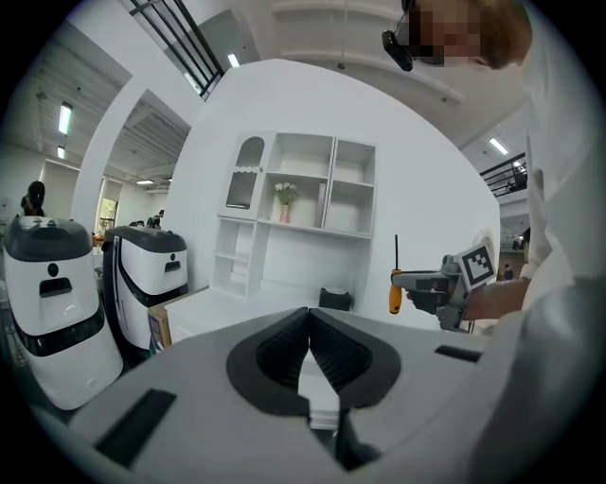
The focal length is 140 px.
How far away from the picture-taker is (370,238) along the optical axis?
2.530ft

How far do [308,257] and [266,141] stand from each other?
0.861 meters

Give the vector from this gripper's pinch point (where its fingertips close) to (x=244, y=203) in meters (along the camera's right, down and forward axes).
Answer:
(-0.374, -0.279, 0.713)

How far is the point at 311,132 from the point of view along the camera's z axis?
81.5cm

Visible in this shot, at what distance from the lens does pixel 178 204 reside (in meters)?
1.128

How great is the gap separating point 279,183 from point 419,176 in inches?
45.74

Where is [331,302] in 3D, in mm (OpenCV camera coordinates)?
(174, 397, 868)

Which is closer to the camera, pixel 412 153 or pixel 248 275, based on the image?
pixel 248 275

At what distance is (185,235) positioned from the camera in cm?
110.6

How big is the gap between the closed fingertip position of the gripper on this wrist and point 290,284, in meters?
0.976

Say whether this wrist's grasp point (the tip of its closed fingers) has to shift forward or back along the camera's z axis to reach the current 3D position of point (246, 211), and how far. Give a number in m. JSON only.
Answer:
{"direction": "forward", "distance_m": 0.709}

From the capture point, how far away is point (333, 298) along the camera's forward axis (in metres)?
0.868

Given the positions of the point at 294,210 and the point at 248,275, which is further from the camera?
the point at 294,210

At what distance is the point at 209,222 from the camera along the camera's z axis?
108.2 cm

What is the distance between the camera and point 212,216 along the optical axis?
1081 millimetres

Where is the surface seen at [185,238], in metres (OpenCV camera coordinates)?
(-1.112, -0.016, 1.105)

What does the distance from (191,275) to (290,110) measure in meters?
1.793

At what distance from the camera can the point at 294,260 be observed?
1043 mm

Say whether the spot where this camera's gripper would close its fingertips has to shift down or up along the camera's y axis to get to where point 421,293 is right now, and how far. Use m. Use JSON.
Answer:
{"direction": "down", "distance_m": 0.047}

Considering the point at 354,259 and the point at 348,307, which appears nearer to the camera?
the point at 348,307

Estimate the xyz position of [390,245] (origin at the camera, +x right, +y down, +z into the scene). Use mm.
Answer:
(641, 36, 977)

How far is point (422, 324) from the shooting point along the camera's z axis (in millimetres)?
912

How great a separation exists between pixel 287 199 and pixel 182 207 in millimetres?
1093

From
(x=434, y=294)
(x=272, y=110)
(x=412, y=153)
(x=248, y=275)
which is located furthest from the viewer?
(x=272, y=110)

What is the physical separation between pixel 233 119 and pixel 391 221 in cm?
176.9

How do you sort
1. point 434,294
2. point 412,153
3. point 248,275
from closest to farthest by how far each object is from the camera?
1. point 434,294
2. point 248,275
3. point 412,153

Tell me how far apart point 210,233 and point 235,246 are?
260 mm
